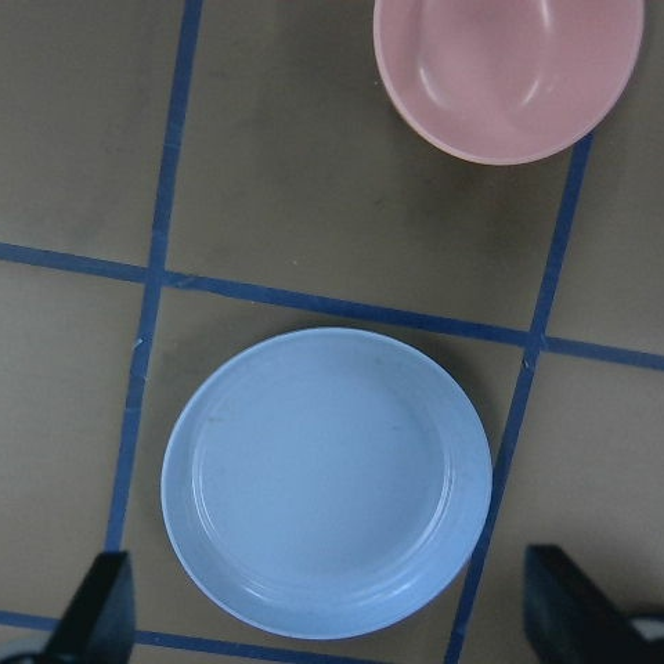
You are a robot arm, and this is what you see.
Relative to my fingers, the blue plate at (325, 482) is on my right.
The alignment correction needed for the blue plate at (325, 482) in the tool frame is 0.019 metres right and 0.066 metres down.
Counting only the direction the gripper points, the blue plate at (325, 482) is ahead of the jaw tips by 0.247 metres.
